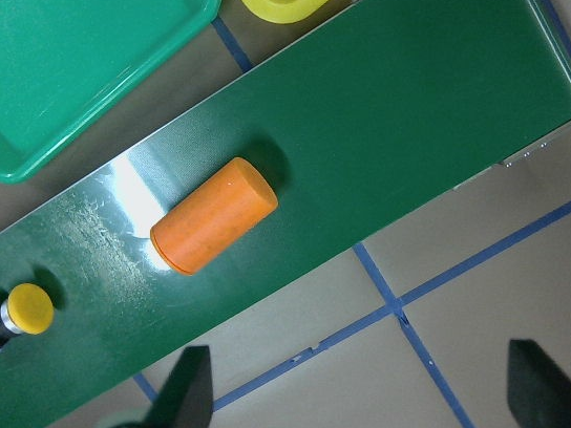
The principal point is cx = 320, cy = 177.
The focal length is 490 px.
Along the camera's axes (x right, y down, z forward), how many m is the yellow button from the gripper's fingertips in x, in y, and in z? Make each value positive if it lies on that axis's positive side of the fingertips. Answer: [-0.229, 0.037, 0.204]
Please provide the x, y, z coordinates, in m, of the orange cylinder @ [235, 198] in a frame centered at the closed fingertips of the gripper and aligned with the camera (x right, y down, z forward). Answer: [-0.070, -0.043, 0.178]
